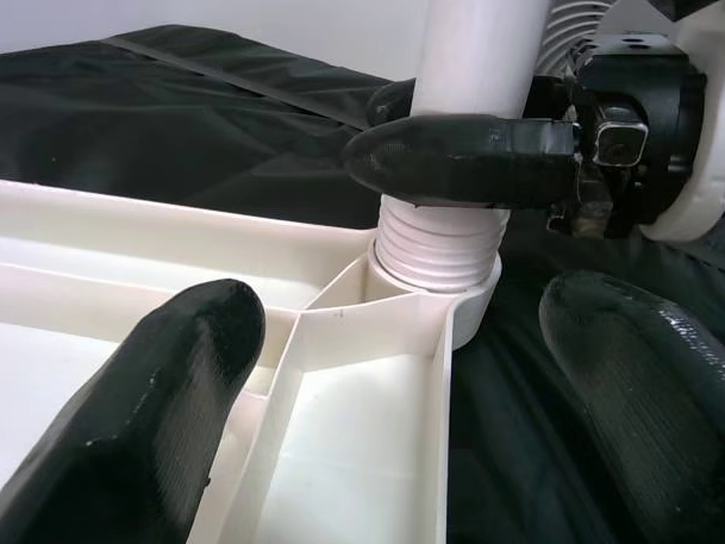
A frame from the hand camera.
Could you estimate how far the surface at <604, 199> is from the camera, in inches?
5.4
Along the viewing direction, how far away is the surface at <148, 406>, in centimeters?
6.0
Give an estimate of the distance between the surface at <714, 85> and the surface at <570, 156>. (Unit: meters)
0.039
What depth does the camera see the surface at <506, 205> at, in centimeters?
14.0
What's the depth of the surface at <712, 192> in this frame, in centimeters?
12.8
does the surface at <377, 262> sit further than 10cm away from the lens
yes
